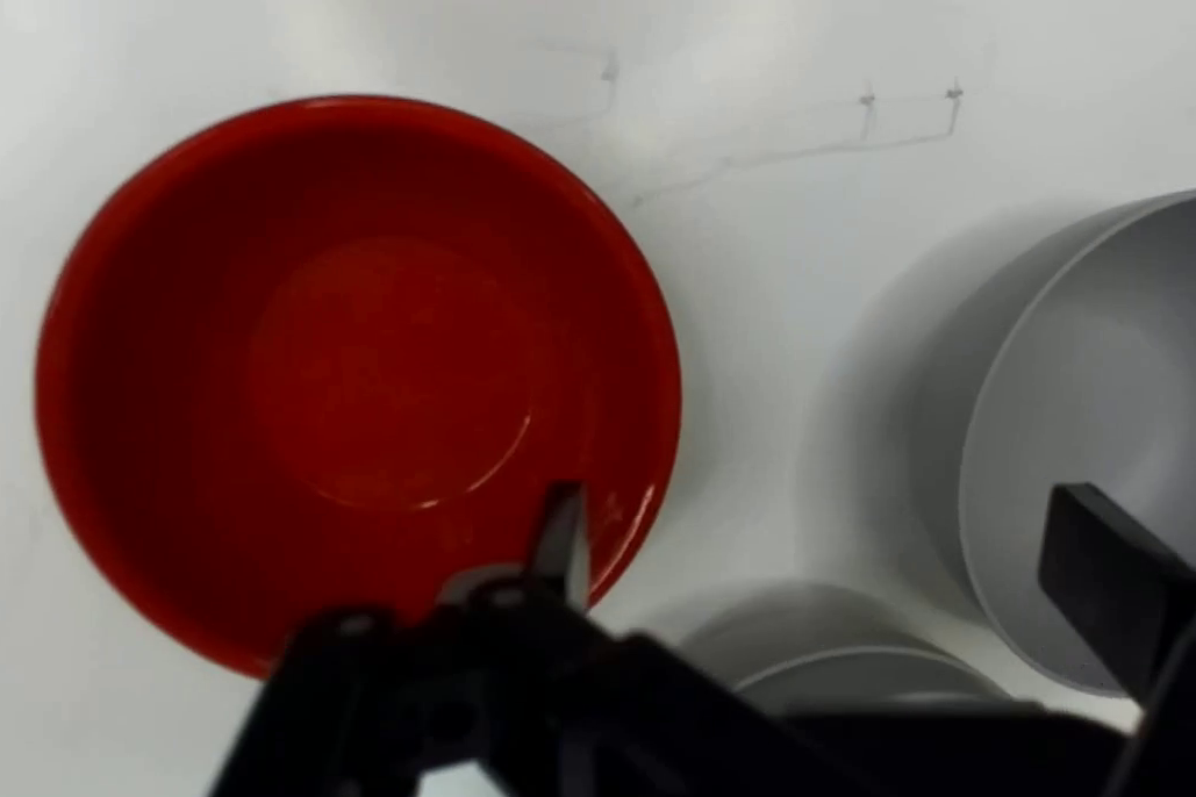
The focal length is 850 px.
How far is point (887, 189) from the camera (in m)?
0.30
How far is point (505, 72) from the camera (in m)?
0.27
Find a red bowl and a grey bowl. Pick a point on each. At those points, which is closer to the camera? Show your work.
Red bowl: pixel (359, 347), depth ≈ 27.3 cm
Grey bowl: pixel (1165, 365), depth ≈ 33.9 cm
Comparison: 27.3 < 33.9
Answer: red bowl
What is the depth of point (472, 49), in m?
0.26
